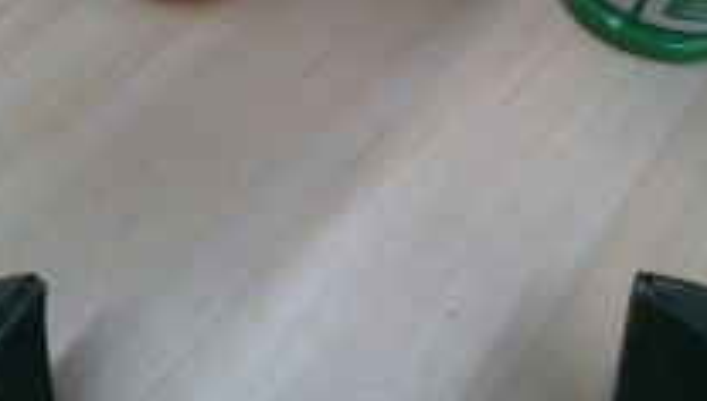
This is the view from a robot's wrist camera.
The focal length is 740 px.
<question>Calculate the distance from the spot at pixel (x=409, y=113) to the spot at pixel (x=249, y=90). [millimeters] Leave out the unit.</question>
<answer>29</answer>
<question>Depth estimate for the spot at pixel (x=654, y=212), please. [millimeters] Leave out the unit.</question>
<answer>130</answer>
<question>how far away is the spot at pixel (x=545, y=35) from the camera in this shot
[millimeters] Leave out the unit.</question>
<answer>150</answer>
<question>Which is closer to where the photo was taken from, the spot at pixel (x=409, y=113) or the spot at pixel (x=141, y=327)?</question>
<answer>spot at pixel (x=141, y=327)</answer>
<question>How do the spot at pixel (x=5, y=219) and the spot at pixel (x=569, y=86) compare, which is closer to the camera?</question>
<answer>spot at pixel (x=5, y=219)</answer>
